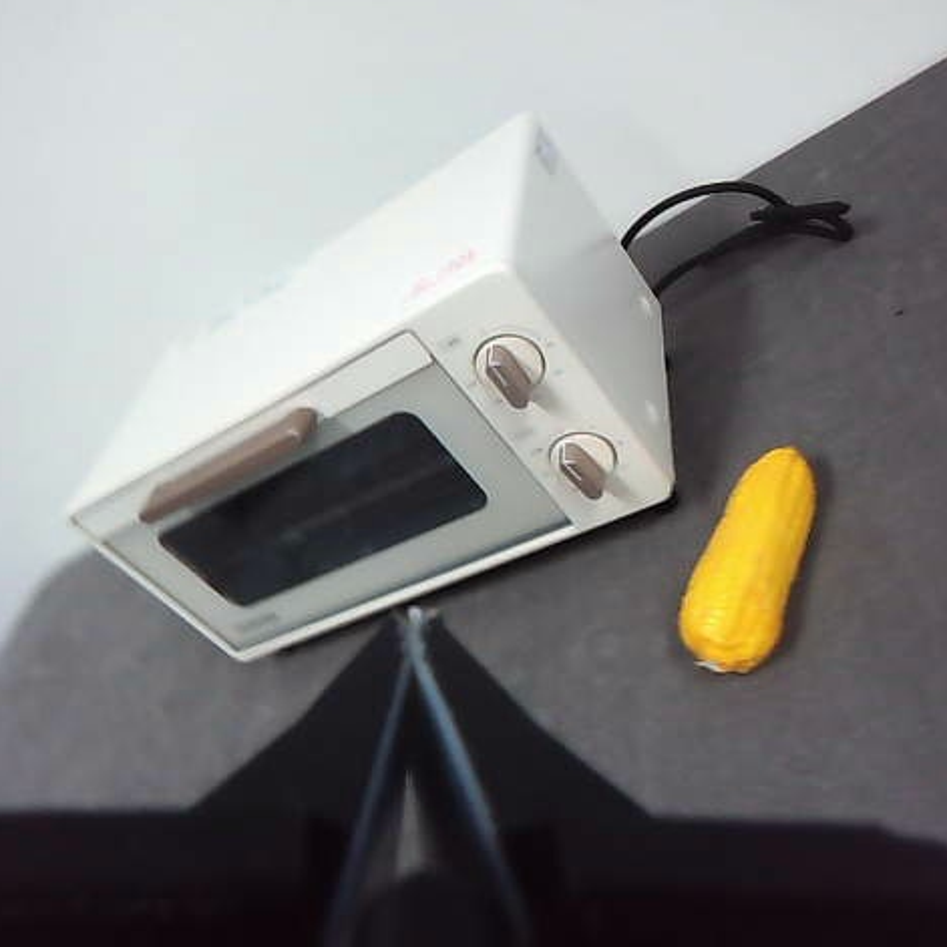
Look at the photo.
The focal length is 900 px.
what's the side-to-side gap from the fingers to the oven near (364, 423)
Left 3.0 cm.
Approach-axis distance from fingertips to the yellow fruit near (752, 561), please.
27.6 cm.
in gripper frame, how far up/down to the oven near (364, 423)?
Down 9.3 cm.
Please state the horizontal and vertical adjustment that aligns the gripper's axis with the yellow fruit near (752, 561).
Right 16.1 cm, then down 13.1 cm.
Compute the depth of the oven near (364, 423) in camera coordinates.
51.5 cm.
